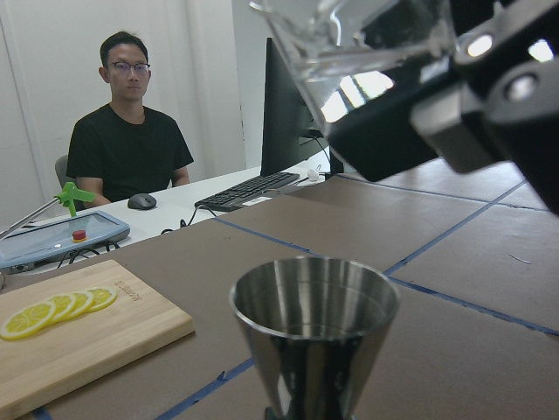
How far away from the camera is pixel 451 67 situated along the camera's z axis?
86mm

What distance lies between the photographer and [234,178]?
1.610 metres

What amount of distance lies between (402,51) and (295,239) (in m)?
0.607

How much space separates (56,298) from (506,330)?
503 mm

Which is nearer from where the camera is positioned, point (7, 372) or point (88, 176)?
point (7, 372)

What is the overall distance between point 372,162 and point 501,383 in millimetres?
332

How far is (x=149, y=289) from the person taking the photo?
516 millimetres

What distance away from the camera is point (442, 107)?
0.278ft

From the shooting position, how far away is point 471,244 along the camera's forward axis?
0.628m

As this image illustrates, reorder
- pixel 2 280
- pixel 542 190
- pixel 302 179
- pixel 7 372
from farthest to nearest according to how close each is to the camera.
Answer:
1. pixel 302 179
2. pixel 2 280
3. pixel 7 372
4. pixel 542 190

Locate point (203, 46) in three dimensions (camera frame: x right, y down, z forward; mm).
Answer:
(-456, -990, 2433)

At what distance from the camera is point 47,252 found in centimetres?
89.8

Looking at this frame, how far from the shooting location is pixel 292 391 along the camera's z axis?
8.33 inches

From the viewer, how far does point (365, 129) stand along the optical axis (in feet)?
0.335

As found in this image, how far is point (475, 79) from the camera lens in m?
0.078

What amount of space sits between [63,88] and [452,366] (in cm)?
253.1

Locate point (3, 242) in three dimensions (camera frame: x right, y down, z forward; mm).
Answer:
(-669, 74, 977)

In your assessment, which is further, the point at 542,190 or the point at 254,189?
the point at 254,189

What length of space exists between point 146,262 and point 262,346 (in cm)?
47.6

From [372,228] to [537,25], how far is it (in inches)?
26.03

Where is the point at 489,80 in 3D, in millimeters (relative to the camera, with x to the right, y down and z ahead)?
(39, -25, 76)

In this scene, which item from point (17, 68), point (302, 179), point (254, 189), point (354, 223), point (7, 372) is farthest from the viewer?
point (17, 68)

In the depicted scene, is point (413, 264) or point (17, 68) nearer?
point (413, 264)
